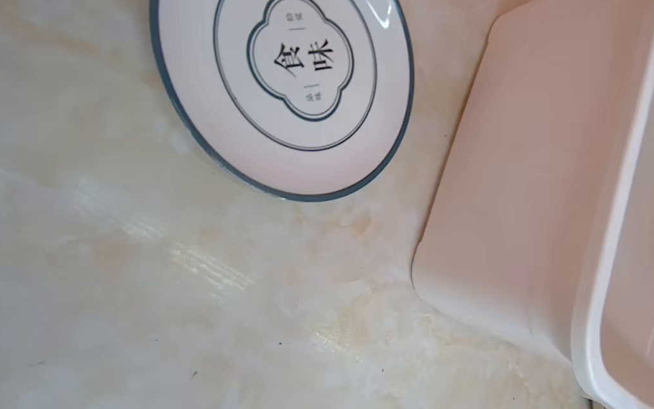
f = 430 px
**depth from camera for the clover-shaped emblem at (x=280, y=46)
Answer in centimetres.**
30.9 centimeters.

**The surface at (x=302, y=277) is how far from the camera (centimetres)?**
31.9 centimeters.

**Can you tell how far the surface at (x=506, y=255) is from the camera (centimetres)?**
27.3 centimeters.

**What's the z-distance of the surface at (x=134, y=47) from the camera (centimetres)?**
27.1 centimeters.

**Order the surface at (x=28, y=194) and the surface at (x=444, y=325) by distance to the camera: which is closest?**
The surface at (x=28, y=194).

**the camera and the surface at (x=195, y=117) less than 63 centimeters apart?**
Yep.

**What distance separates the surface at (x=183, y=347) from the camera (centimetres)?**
28.1 centimeters.

